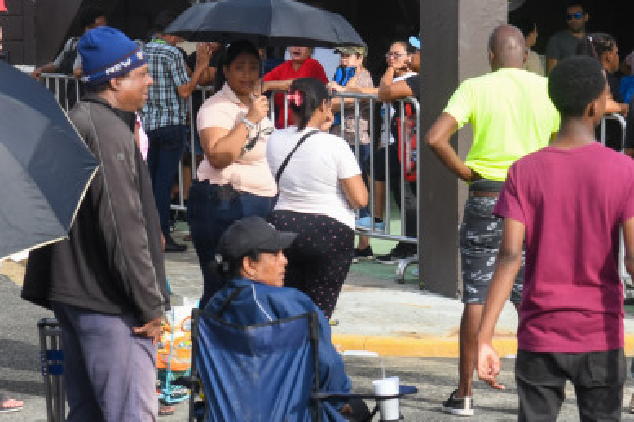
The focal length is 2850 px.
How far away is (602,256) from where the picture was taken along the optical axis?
1020 centimetres

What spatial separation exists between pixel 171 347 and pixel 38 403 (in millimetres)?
1375

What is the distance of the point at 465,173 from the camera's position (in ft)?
50.8

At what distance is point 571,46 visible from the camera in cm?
2707

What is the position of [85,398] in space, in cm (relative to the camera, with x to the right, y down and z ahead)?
(-89, 72, 1089)

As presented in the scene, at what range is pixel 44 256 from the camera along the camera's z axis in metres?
10.7

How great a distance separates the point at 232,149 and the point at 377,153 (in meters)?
10.6

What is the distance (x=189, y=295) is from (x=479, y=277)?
5.92m

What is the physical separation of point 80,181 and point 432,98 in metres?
11.8

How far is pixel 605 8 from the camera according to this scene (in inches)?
1315

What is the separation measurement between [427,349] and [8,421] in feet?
13.1

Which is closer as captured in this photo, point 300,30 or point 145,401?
point 145,401

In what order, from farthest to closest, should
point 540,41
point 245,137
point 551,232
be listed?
point 540,41 > point 245,137 > point 551,232

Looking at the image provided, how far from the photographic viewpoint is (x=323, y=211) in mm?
14292

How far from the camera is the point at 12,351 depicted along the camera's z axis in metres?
18.4

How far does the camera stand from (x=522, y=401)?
10484 mm

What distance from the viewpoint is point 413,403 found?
52.4 ft

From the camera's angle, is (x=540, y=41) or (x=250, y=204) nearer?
(x=250, y=204)

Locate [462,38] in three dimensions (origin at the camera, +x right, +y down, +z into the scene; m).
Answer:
(1.06, -1.26, 20.83)

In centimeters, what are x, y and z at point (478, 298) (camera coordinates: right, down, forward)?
(86, 47, 1527)

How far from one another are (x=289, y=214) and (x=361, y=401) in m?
3.06

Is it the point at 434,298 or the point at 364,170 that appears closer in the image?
the point at 434,298

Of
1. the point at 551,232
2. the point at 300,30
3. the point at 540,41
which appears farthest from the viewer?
the point at 540,41
